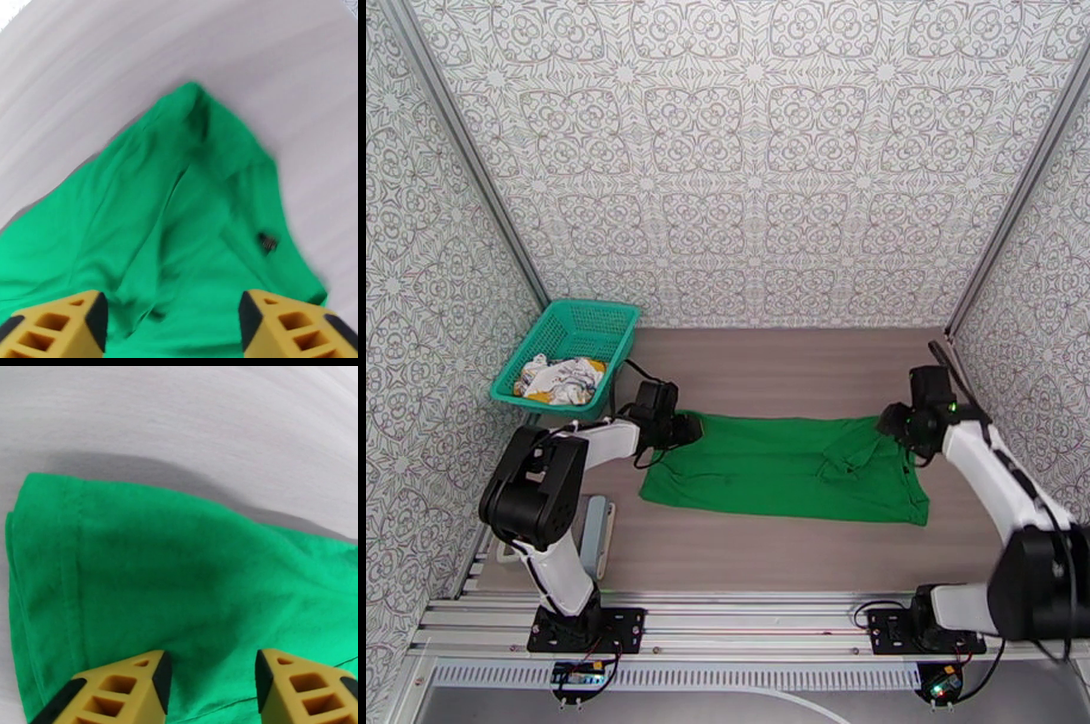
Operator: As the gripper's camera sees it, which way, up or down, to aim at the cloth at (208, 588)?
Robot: up
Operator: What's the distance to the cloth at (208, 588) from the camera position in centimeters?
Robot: approximately 9.6 cm
